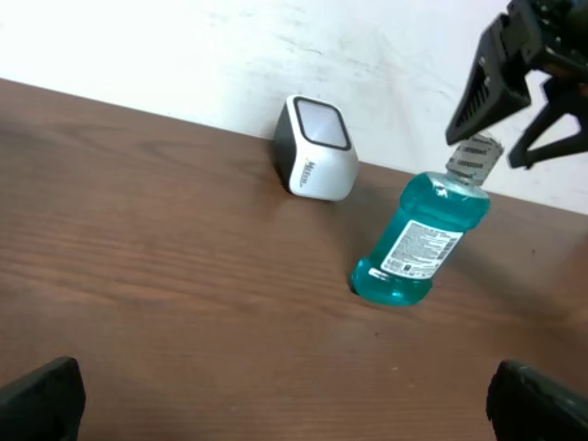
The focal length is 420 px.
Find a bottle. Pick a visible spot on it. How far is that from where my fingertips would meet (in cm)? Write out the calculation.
Where the fingertips would meet: at (279, 383), depth ≈ 9.5 cm
Bottle: at (443, 202), depth ≈ 33.3 cm
Forward = object depth − fingertip depth = 33.3 − 9.5 = 23.8 cm
Right of the fingertips ≈ 12.7 cm
Down from the fingertips ≈ -5.8 cm
Distance = √(forward² + right² + down²) = √(23.8² + 12.7² + (-5.8)²) = 27.6 cm
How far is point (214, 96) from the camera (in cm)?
55.7
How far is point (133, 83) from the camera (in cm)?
52.2
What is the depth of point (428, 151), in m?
0.695
